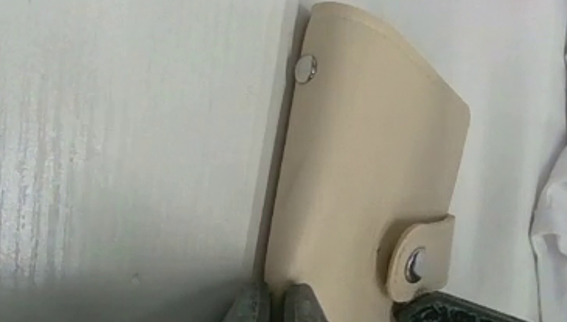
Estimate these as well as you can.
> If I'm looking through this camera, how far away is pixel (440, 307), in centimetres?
17.6 cm
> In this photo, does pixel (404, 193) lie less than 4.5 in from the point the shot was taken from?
No
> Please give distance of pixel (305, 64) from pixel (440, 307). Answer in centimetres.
7.4 cm
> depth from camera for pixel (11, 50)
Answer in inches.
3.9 in
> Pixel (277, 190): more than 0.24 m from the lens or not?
No
